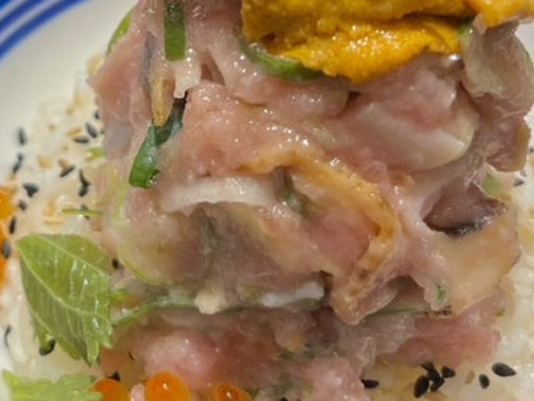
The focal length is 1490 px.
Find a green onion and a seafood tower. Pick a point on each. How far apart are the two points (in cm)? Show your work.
Green onion: at (153, 147), depth ≈ 23.7 cm
Seafood tower: at (319, 108), depth ≈ 22.3 cm
Gap across the image ≈ 2.6 cm
Depth gap = 23.7 - 22.3 = 1.4 cm
Straight-line distance = √(gap across the image² + depth gap²) = √(2.6² + 1.4²) = 3.0 cm
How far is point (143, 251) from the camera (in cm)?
24.0
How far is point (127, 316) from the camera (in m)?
0.246
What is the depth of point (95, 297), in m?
0.244
